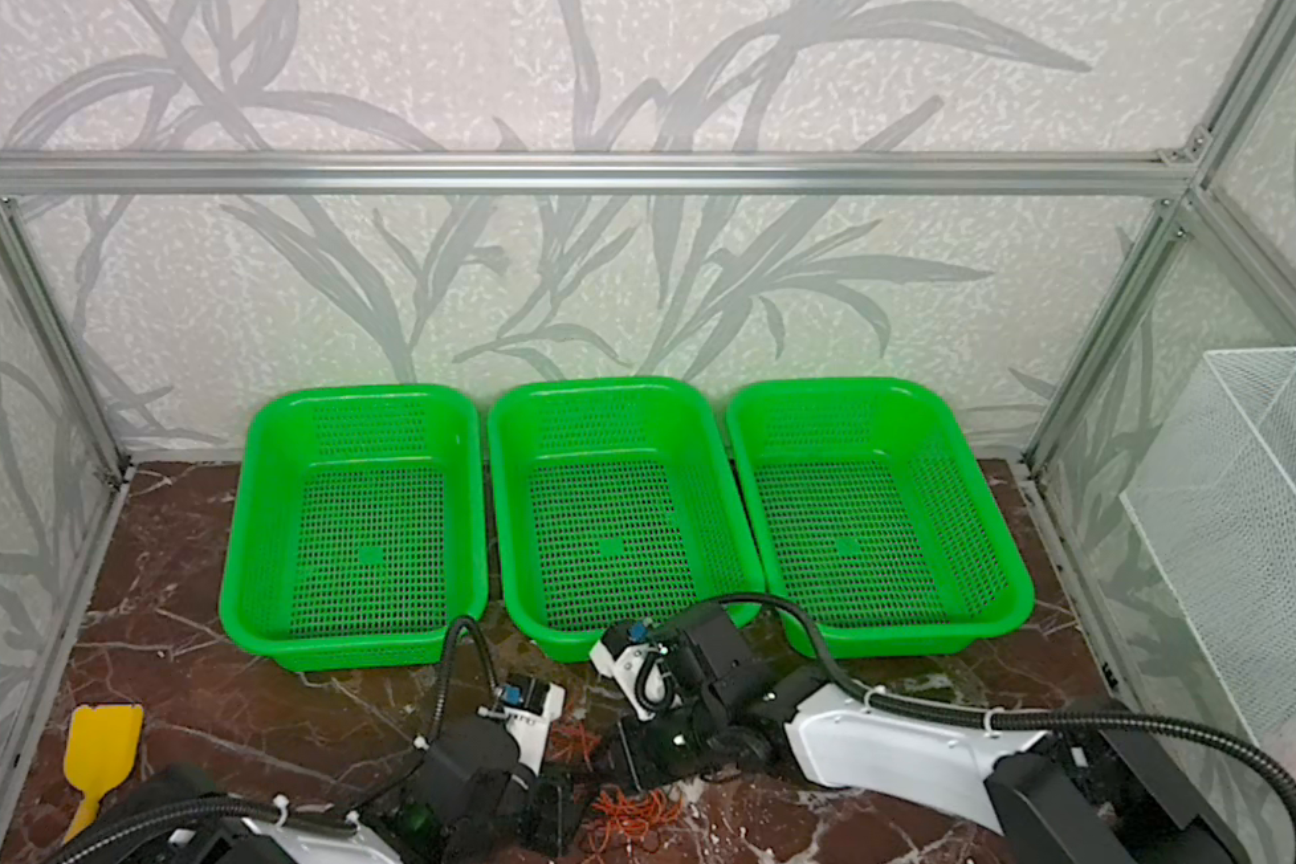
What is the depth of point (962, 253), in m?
1.068
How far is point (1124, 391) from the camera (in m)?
1.125
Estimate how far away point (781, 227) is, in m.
1.046
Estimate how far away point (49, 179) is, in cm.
95.5
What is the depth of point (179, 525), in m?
1.172
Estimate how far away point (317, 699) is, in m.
1.025
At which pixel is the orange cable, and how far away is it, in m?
(671, 840), 0.920 m
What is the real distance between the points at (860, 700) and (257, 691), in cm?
63.9
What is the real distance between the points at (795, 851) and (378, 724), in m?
0.426
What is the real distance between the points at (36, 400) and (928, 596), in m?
1.040
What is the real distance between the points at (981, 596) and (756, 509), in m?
0.260
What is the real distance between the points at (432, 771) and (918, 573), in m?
0.669
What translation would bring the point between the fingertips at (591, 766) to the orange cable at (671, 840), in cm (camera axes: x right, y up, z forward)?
7.5, -7.1, 0.3
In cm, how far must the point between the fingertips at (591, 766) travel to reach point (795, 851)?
20.6
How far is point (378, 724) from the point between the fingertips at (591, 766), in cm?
22.9
